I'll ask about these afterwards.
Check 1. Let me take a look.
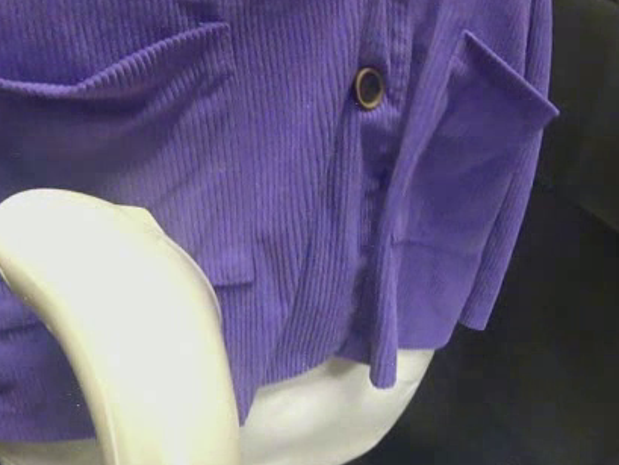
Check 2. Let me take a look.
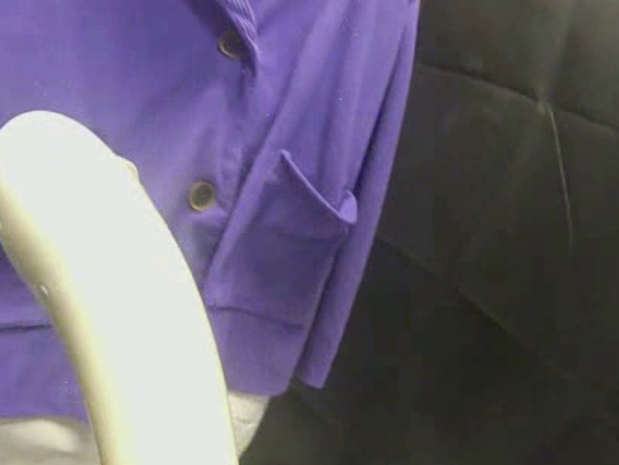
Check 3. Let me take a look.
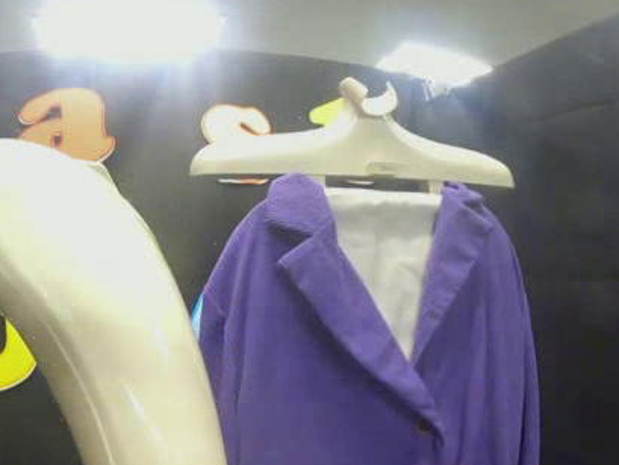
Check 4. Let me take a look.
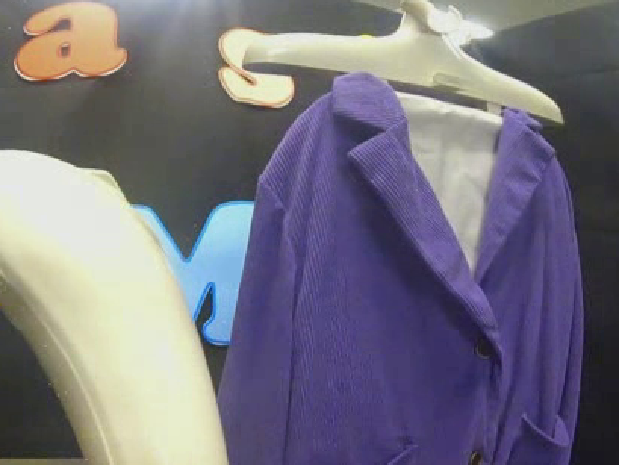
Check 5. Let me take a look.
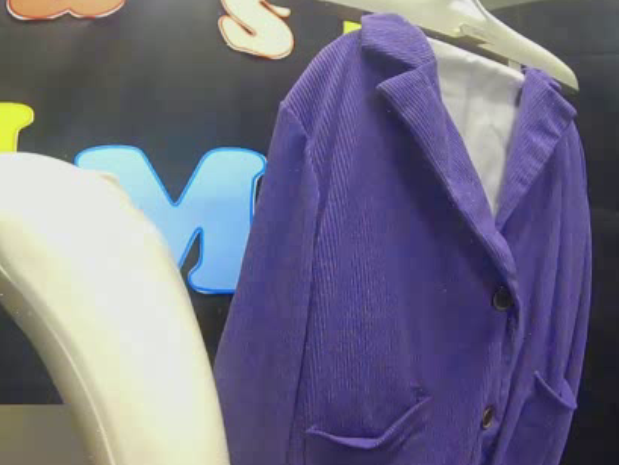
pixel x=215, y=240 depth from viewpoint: 32.9 inches.
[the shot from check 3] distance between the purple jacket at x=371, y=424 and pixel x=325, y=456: 2.1 inches.
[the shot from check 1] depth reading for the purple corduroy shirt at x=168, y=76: 7.2 inches.
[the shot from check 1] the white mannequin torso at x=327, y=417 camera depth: 12.2 inches.
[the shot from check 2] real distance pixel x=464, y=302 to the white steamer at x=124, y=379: 24.1 inches.
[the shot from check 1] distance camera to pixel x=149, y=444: 3.6 inches.
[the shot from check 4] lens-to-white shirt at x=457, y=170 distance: 17.8 inches.
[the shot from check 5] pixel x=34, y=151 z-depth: 27.4 inches.
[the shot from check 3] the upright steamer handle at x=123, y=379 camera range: 3.7 inches.
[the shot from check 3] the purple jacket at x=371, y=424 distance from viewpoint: 16.8 inches.
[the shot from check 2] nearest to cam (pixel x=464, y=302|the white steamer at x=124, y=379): The white steamer at x=124, y=379.
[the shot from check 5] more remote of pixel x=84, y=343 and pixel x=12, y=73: Pixel x=12, y=73.
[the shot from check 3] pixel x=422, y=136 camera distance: 48.0 inches.
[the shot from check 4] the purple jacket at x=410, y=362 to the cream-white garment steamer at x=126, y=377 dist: 13.6 inches.
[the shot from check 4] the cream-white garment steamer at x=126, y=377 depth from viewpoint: 3.7 inches.
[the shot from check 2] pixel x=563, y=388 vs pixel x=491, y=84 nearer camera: Pixel x=563, y=388.
